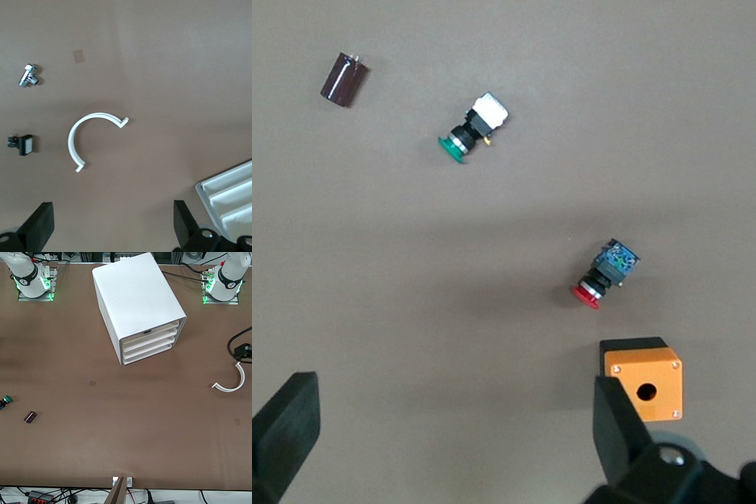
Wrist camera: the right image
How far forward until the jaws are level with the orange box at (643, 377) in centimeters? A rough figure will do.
32 centimeters
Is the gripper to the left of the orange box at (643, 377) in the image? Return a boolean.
True
